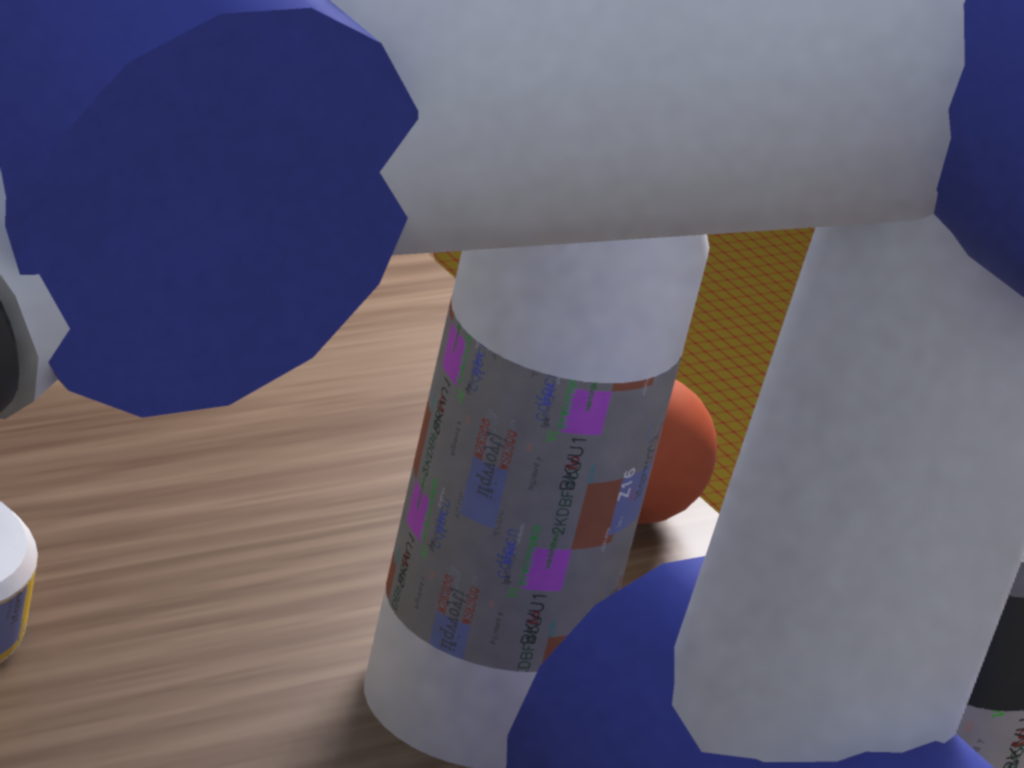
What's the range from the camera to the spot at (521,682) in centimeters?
117.5 centimeters
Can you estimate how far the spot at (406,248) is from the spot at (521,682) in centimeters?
33.3 centimeters
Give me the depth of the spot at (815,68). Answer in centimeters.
86.3 centimeters
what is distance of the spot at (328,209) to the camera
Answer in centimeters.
83.8 centimeters
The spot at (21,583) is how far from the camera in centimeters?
117.1 centimeters
